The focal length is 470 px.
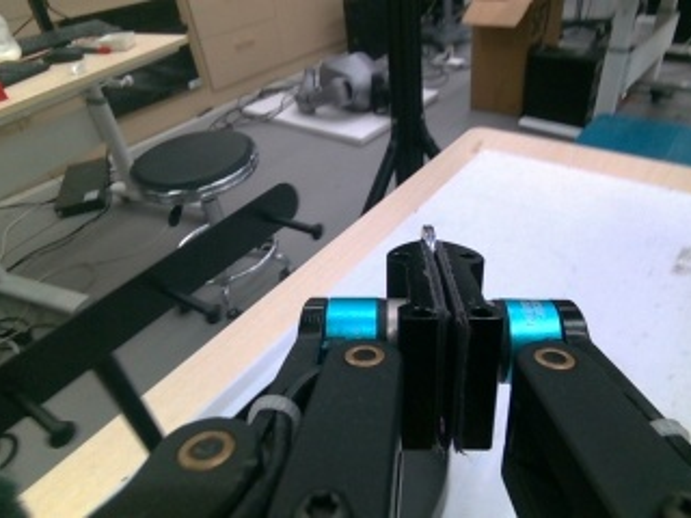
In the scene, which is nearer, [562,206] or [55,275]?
[562,206]

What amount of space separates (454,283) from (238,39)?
3075 mm

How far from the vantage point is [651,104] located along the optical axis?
2215 millimetres

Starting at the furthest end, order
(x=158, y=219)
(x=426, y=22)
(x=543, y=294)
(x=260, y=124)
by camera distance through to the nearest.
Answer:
(x=426, y=22)
(x=260, y=124)
(x=158, y=219)
(x=543, y=294)

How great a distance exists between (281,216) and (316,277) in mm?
267

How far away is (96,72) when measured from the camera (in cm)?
126.9

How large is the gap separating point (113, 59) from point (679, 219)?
1.436m

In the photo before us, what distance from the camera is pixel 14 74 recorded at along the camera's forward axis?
1.268 metres

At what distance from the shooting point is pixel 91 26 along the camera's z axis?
1.611 m

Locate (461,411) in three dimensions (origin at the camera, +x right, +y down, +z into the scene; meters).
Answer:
(0.021, 0.028, 0.083)

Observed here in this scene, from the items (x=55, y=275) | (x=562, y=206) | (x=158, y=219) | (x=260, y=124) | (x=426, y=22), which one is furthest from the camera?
(x=426, y=22)

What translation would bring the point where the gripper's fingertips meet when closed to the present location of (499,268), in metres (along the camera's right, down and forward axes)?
(0.142, 0.003, 0.364)

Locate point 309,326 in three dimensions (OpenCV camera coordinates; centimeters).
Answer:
(-0.7, 1.3, 9.0)

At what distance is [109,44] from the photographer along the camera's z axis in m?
1.432

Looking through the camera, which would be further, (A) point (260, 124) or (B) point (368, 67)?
(A) point (260, 124)

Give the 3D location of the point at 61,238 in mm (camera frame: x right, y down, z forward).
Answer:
(-1080, -79, 1880)

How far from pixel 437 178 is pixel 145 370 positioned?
1.013 meters

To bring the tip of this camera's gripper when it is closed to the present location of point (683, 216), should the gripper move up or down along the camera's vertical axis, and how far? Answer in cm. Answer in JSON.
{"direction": "up", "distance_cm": 5.6}

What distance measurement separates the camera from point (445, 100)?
2563 millimetres

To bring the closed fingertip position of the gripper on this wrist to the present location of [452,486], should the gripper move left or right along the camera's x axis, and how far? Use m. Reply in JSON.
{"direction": "right", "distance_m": 0.054}

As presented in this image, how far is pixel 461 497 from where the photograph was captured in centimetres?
30.5

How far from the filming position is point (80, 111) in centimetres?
172.7

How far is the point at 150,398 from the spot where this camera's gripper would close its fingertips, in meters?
0.384

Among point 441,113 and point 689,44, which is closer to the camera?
point 441,113

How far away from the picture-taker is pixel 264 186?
2.002 meters

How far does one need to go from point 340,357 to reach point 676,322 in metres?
0.437

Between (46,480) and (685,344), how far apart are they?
0.523 metres
